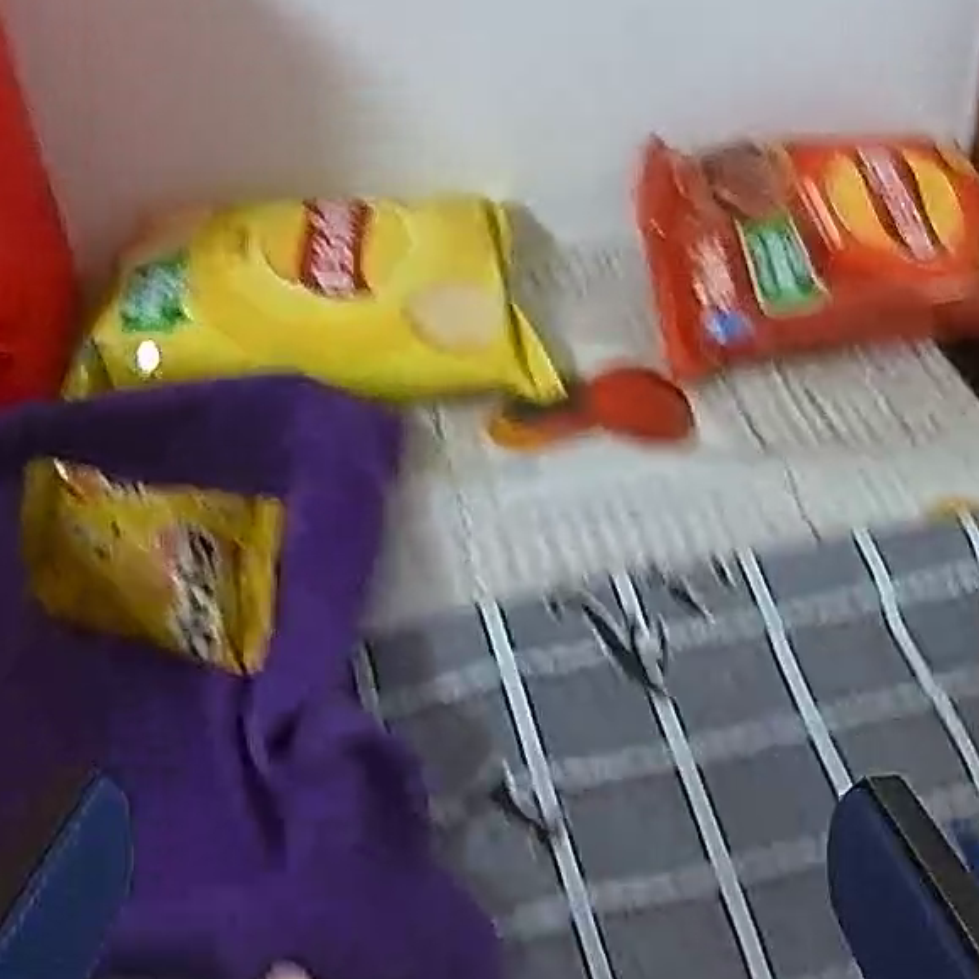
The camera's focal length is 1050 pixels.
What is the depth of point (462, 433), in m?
0.398
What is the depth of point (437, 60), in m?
0.424
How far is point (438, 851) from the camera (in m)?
0.269
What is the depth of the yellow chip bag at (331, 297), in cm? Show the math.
Real span: about 15.8 cm
Edge pixels: (115, 295), (512, 300)
Span in the image = sqrt((512 - 115)^2 + (300 - 295)^2) = 397 px
Depth = focal length * real span / span in the image = 1050 * 15.8 / 397 = 41.8 cm
